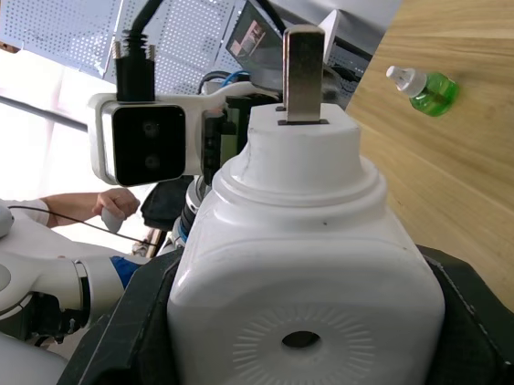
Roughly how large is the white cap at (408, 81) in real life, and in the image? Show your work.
Actual size ≈ 4.5 cm
Opposite edges: (386, 73), (424, 87)
Size in pixels = √((424 - 386)² + (87 - 73)²) = 40 px
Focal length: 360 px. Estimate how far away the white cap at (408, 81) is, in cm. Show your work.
Depth = focal length · actual size / size in pixels = 360 · 4.5 / 40 = 40.5 cm
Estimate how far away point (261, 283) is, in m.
0.064
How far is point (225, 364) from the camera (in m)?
0.075
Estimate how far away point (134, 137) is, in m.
0.185
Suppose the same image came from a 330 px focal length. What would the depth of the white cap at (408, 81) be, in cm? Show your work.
Depth = focal length · actual size / size in pixels = 330 · 4.5 / 40 = 37.1 cm
